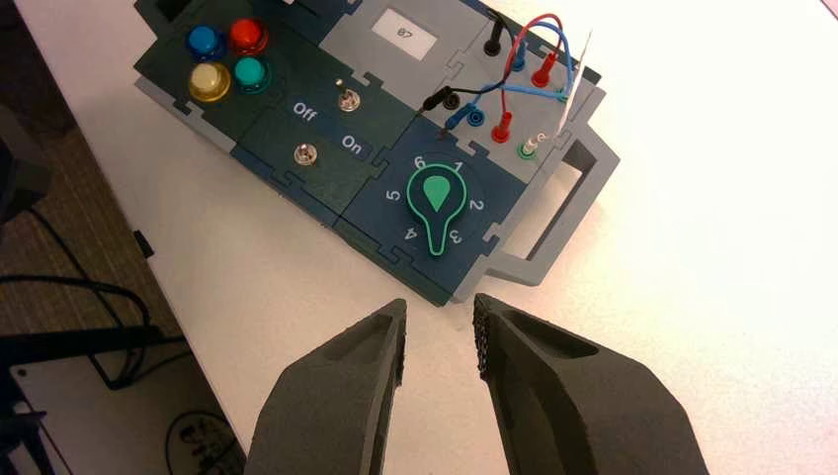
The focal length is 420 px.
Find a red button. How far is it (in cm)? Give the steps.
Position in the image: (248, 32)
Edges: (230, 37), (267, 37)
Apparent size = 267 - 230 = 37 px
True size: about 2.7 cm
Distance from the camera = focal length * true size / apparent size = 420 * 2.7 / 37 = 30.6 cm
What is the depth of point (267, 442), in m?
0.068
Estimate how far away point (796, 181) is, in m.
0.402
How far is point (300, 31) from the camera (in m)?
0.336
